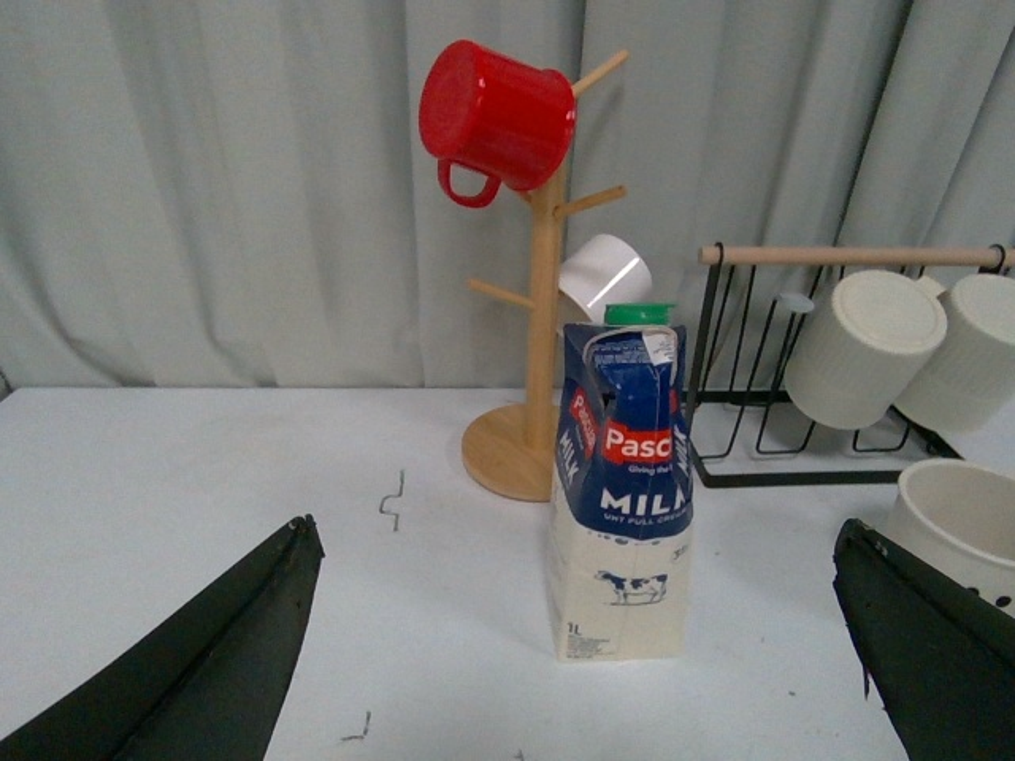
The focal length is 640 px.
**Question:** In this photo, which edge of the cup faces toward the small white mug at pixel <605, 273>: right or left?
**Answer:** left

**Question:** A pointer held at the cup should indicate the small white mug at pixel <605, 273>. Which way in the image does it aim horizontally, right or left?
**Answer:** left

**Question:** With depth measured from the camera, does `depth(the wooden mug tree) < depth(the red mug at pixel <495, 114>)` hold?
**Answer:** no

